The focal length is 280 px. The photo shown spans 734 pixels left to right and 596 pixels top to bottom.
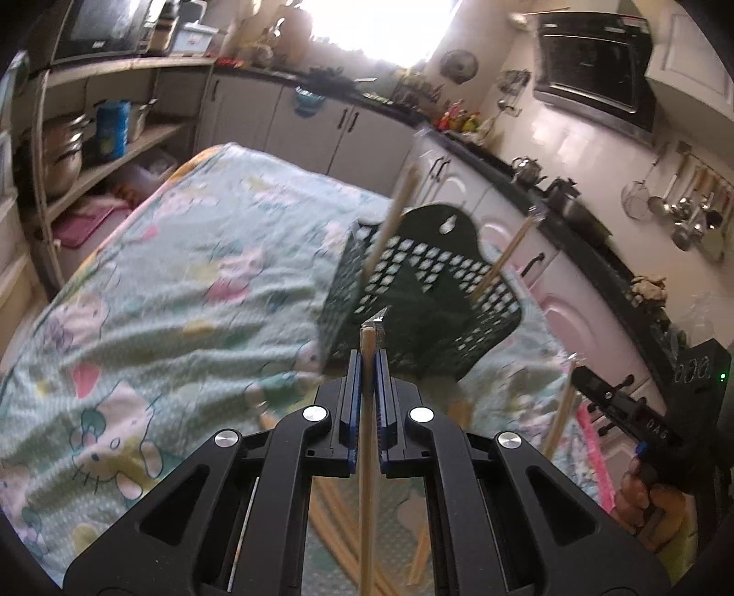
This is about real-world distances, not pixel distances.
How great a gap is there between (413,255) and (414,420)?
20.7 centimetres

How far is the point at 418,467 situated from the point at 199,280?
0.935 feet

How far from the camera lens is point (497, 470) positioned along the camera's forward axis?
2.38 inches

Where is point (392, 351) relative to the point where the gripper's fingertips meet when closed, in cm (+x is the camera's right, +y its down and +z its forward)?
(2.5, 2.0, 12.6)

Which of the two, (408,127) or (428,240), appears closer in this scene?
(428,240)

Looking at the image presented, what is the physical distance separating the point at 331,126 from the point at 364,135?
0.639ft

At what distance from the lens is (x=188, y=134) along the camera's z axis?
117.1cm

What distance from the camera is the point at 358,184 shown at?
166.1 cm

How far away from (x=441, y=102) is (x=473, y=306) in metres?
2.088

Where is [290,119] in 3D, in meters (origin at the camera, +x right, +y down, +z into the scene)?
(-0.418, -0.954, 1.307)

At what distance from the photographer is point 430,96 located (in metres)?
1.671

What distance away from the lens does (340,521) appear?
0.516 ft

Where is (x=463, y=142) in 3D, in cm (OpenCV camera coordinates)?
(45.1, -69.7, 112.4)

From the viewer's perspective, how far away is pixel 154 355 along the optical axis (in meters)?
0.188

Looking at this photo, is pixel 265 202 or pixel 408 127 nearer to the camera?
pixel 265 202

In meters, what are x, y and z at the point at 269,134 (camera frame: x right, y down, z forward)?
(-0.546, -0.890, 1.348)

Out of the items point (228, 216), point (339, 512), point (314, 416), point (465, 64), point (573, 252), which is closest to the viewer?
point (314, 416)

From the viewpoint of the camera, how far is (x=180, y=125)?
992 mm

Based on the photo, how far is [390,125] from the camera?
55.72 inches

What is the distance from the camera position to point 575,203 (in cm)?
80.9

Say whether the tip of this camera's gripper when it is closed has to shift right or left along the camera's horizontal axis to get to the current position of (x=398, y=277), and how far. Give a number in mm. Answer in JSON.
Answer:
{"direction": "right", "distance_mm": 30}

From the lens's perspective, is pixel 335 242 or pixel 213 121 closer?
pixel 335 242

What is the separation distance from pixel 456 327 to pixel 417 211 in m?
0.108

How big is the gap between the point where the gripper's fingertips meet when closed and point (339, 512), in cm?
13.4

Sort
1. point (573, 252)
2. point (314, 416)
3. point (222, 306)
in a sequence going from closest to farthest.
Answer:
point (314, 416), point (222, 306), point (573, 252)

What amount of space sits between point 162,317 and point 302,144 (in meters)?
1.499

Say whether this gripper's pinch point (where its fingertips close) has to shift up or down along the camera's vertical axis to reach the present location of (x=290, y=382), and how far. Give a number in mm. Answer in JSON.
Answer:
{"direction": "down", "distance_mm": 42}
